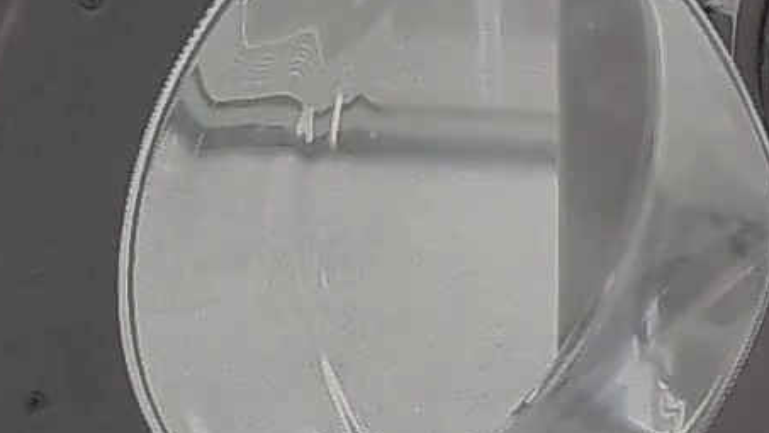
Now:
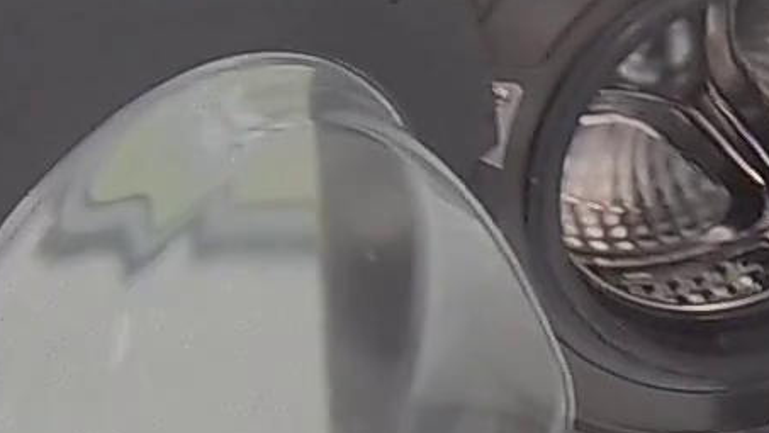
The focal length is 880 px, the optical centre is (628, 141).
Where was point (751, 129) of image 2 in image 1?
out of view
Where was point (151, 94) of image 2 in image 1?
out of view
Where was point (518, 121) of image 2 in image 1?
out of view
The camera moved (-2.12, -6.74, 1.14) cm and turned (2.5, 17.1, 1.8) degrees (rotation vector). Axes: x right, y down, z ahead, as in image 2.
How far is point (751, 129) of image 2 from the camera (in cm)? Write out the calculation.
In image 1: out of view, so can't triangulate
Estimated depth ≈ 92.0 cm
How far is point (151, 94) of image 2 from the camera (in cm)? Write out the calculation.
In image 1: out of view, so can't triangulate
Estimated depth ≈ 24.4 cm
